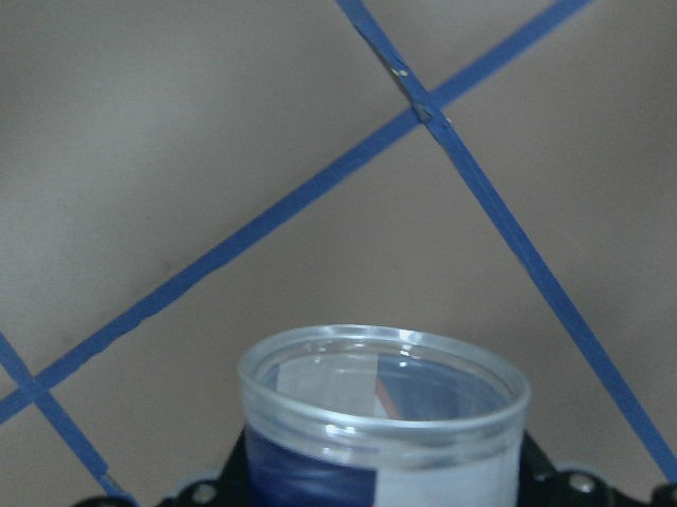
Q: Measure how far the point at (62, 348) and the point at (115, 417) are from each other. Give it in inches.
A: approx. 1.7 inches
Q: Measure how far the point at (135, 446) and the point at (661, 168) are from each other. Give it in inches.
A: approx. 11.7 inches
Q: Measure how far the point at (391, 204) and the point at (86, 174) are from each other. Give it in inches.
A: approx. 5.8 inches
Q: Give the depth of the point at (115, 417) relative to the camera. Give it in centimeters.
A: approx. 24.6 centimeters
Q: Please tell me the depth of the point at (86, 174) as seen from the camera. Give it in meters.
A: approx. 0.237 meters
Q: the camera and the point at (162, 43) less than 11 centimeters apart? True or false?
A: false
